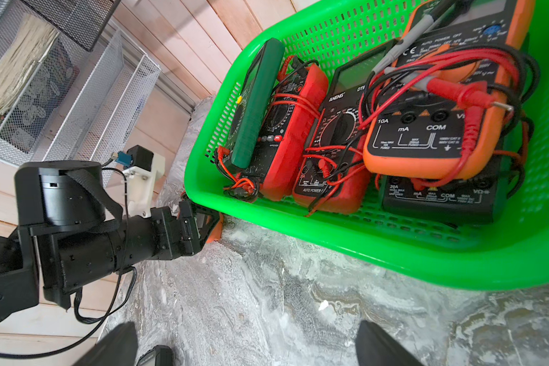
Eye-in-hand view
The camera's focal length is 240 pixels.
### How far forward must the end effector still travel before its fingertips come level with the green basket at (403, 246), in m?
0.057 metres

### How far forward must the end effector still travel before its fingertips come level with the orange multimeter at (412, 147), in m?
0.108 metres

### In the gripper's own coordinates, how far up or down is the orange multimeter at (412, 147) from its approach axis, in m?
Up 0.044 metres

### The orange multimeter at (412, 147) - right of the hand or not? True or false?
True

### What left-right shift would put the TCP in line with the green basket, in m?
Right 0.094 metres

